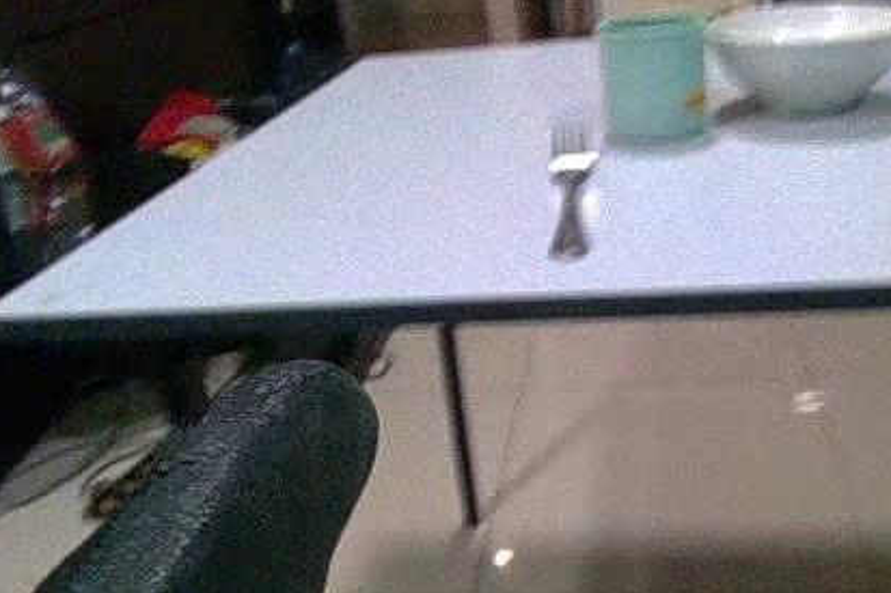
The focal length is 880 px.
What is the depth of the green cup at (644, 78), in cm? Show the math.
Real size ~ 6.8 cm
Opposite edges: (602, 78), (704, 78)
Size in the image = 704 - 602 = 102 px
Depth = focal length * real size / size in the image = 880 * 6.8 / 102 = 58.7 cm
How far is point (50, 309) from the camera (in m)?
0.443
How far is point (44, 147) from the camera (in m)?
1.564
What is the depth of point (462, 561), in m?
1.123
